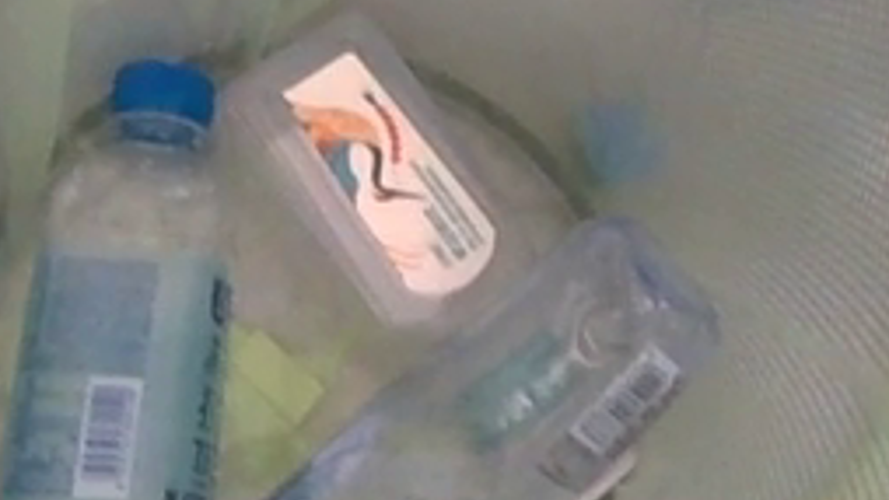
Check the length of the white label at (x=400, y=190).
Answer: 3.1 inches.
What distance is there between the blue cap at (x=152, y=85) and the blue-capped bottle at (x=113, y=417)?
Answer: 4.2 inches.
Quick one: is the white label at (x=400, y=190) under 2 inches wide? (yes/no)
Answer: Yes.
